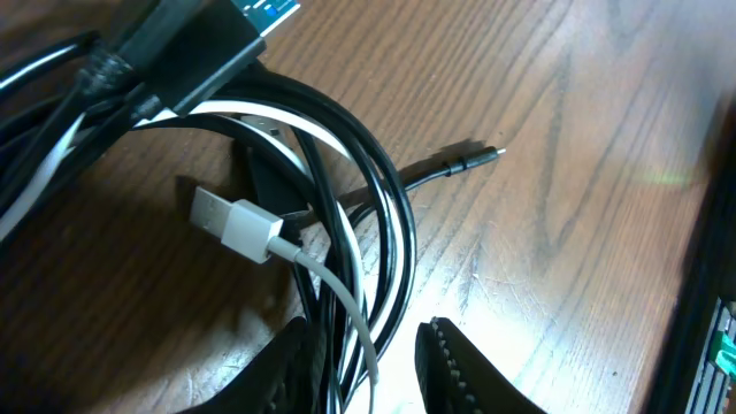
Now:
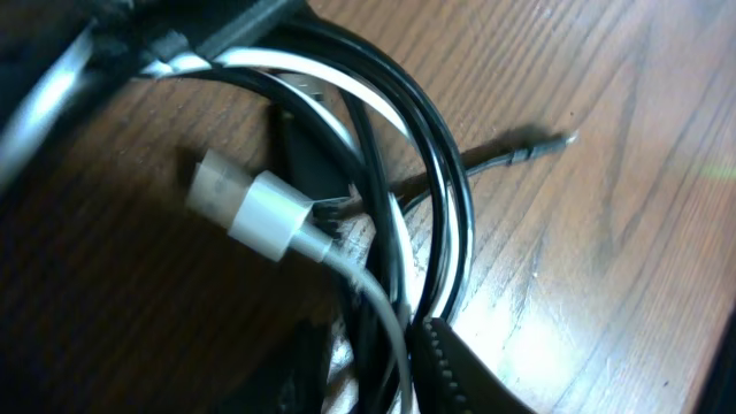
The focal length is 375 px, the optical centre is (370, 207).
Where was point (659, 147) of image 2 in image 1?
[588, 159]
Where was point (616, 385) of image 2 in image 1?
[565, 376]
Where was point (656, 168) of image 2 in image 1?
[587, 177]
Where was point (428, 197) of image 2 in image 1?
[373, 212]
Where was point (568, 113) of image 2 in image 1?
[497, 133]
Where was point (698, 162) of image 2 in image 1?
[628, 171]
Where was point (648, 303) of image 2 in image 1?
[590, 299]
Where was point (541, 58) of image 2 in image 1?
[468, 87]
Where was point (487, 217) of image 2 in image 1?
[426, 226]
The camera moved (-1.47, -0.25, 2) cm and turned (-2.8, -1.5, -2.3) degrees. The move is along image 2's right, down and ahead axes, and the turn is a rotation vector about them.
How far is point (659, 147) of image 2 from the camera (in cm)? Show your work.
Same point in image 1: (588, 159)
Lens distortion: small
Without the rotation = (588, 159) rotated by (2.8, 1.5, 2.3) degrees = (605, 149)
Parallax in x = 605 - 659 = -54 px
Pixels from centre = 605 - 370 = 235 px
Depth = (focal length · move right - pixels from centre · move ahead) / parallax = (375 · (-1.47) - 235 · 2) / (-54) = (-551.25 - 470) / (-54) = -1021.25 / (-54) = 18.9 cm
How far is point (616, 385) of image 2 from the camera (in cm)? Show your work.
Same point in image 1: (565, 376)
Lens distortion: small
Without the rotation = (565, 376) rotated by (2.8, 1.5, 2.3) degrees = (567, 364)
Parallax in x = 567 - 616 = -49 px
Pixels from centre = 567 - 370 = 197 px
Depth = (focal length · move right - pixels from centre · move ahead) / parallax = (375 · (-1.47) - 197 · 2) / (-49) = (-551.25 - 394) / (-49) = -945.25 / (-49) = 19.3 cm
